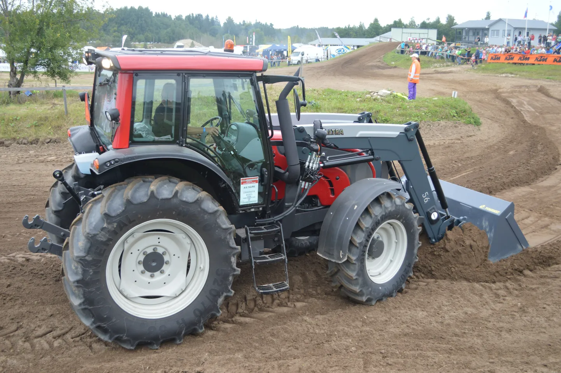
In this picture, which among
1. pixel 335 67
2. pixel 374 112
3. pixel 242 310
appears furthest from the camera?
pixel 335 67

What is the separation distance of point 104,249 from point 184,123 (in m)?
1.14

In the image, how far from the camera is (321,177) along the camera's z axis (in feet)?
15.2

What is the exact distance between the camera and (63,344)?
3623mm

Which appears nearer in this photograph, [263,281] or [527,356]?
[527,356]

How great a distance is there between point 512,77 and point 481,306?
2412 cm

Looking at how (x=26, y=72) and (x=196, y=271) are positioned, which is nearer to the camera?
(x=196, y=271)

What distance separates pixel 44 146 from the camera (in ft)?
35.3

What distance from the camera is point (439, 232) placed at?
5.34 metres

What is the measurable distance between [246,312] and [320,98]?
42.7ft

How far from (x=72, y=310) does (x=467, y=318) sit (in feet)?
11.5

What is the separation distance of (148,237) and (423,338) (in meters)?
2.40

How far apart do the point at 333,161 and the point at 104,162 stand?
223cm

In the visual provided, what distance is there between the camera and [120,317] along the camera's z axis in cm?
344

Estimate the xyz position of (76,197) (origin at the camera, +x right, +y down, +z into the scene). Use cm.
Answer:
(-187, 10, 430)

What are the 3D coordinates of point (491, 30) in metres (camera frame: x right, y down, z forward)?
(30.82, -22.68, 68.31)

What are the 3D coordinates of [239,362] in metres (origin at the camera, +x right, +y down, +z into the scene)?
(-0.31, 1.31, 3.48)

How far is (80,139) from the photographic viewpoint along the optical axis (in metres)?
4.59

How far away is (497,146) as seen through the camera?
11703 mm

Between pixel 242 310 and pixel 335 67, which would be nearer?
pixel 242 310

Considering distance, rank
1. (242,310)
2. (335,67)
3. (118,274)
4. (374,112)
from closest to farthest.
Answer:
(118,274) < (242,310) < (374,112) < (335,67)

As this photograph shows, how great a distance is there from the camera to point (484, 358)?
3.64 metres

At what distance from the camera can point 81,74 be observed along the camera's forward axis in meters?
28.3
